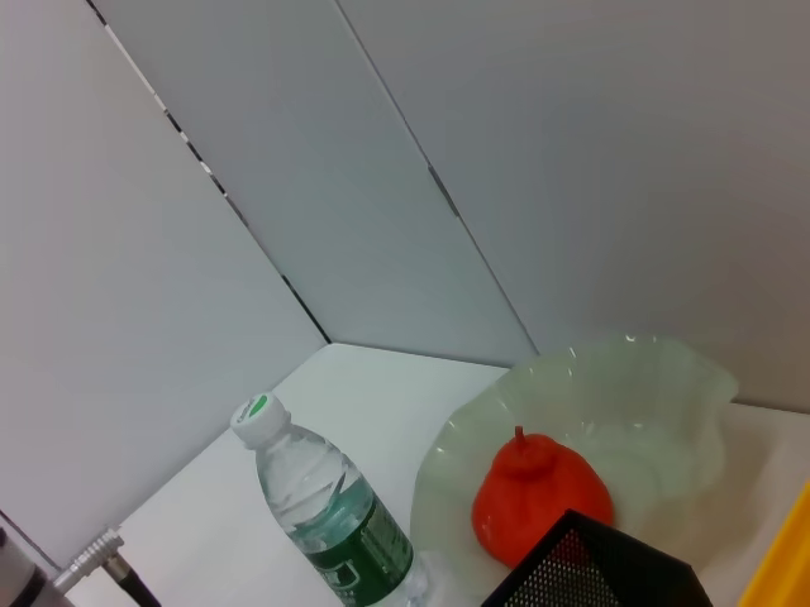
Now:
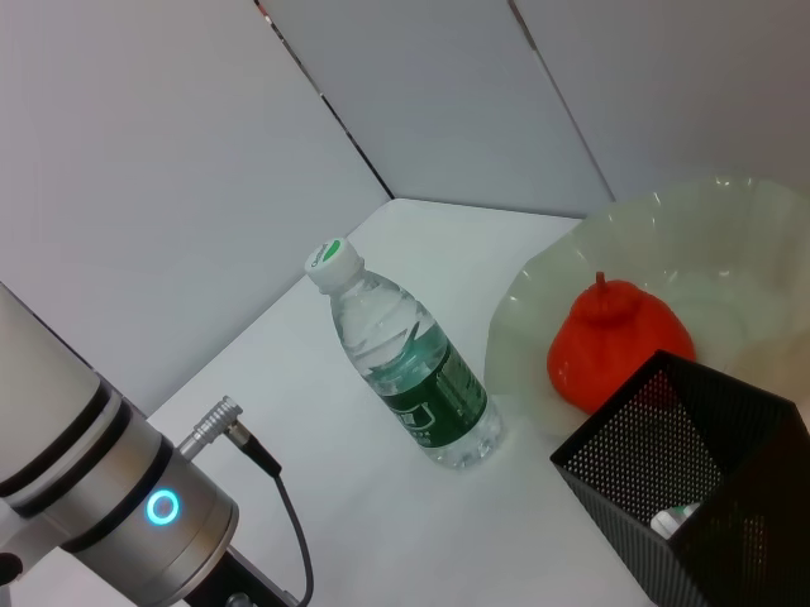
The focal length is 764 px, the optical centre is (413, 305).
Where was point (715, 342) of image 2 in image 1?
[631, 494]
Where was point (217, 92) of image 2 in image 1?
[157, 242]
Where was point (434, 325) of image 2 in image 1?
[360, 478]
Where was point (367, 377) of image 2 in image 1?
[291, 534]
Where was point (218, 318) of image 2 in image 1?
[144, 465]
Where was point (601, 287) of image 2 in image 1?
[520, 441]
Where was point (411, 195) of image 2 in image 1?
[347, 340]
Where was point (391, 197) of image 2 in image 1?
[328, 342]
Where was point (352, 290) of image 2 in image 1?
[278, 444]
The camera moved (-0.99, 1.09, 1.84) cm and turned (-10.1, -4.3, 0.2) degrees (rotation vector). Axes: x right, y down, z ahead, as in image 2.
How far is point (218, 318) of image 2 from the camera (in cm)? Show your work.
Match in image 1: (144, 465)
Lens distortion: small
With the camera's turn undone = (144, 465) rotated by (10.1, 4.3, -0.2) degrees = (212, 327)
Shift in y = 327 - 318 = 9 px, too small to triangulate
Depth by eye: about 91.3 cm
